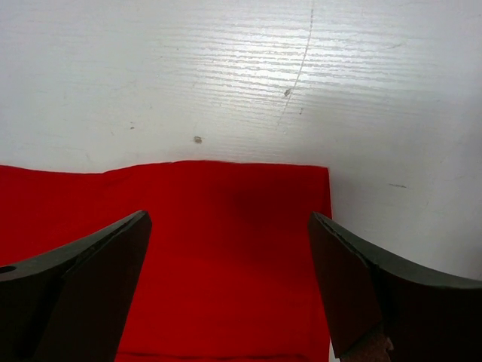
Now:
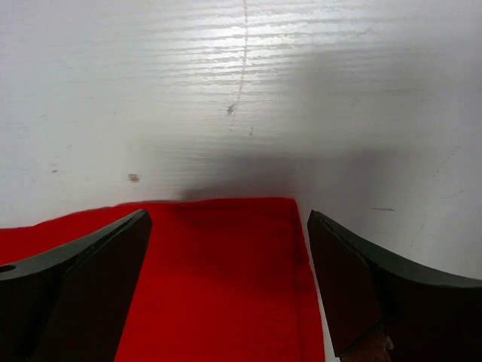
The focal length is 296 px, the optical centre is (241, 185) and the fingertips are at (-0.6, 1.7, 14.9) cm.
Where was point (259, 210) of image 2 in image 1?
[297, 175]
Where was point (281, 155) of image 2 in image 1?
[321, 132]
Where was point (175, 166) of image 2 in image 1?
[234, 133]
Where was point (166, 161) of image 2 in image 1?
[227, 128]
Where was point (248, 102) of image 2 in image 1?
[302, 88]
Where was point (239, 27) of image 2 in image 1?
[305, 30]
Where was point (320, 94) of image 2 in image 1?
[359, 88]
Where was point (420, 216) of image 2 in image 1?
[427, 194]
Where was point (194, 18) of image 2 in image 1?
[271, 19]
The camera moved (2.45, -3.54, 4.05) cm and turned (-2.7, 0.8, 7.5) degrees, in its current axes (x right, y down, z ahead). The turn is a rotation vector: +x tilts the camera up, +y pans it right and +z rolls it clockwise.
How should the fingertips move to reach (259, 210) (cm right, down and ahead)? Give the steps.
Match in image 1: (297, 175)
Lens distortion: small
With the camera's turn undone = (297, 175) rotated by (2.7, -0.8, -7.5) degrees = (290, 154)
Disparity in y = 154 - 210 = -56 px
Pixels from centre = 154 - 185 = -31 px
Depth = (focal length × move down - pixels from centre × move ahead) / disparity = (296 × (-3.54) - (-31) × 4.05) / (-56) = (-1047.84 - (-125.55)) / (-56) = -922.29 / (-56) = 16.5 cm
Right of the camera = (x - centre x) × depth / focal length = (259 - 241) × 16.5 / 296 = 1.0 cm
Down from the camera = (y - centre y) × depth / focal length = (210 - 185) × 16.5 / 296 = 1.4 cm
Offset = (right, down, depth) - fingertips = (1.0, 1.4, 16.5) - (-0.6, 1.7, 14.9) = (1.6, -0.3, 1.6) cm
Would closing now pinch that exact spot? maybe
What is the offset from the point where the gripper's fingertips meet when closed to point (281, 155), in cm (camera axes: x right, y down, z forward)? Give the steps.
Match in image 1: (321, 132)
Lens distortion: small
With the camera's turn undone = (321, 132) rotated by (2.7, -0.8, -7.5) degrees = (309, 108)
Disparity in y = 108 - 155 = -47 px
Pixels from centre = 108 - 185 = -77 px
Depth = (focal length × move down - pixels from centre × move ahead) / disparity = (296 × (-3.54) - (-77) × 4.05) / (-47) = (-1047.84 - (-311.85)) / (-47) = -735.99 / (-47) = 15.7 cm
Right of the camera = (x - centre x) × depth / focal length = (281 - 241) × 15.7 / 296 = 2.1 cm
Down from the camera = (y - centre y) × depth / focal length = (155 - 185) × 15.7 / 296 = -1.6 cm
Offset = (right, down, depth) - fingertips = (2.1, -1.6, 15.7) - (-0.6, 1.7, 14.9) = (2.7, -3.3, 0.8) cm
Would closing now pinch that exact spot? no
